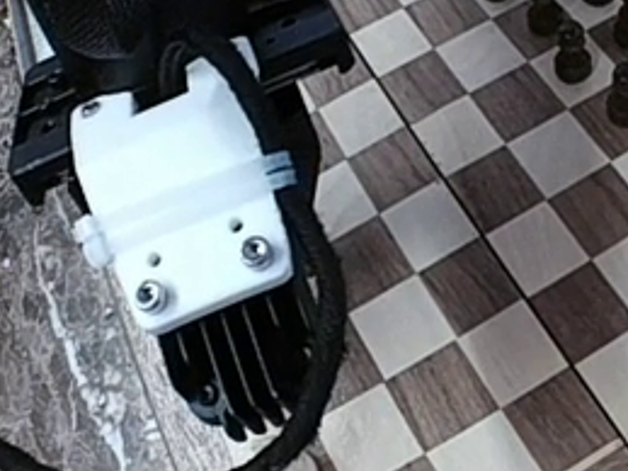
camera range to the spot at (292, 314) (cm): 18.0
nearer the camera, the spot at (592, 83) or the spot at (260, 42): spot at (260, 42)
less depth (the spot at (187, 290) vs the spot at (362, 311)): spot at (187, 290)
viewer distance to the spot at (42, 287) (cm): 38.9
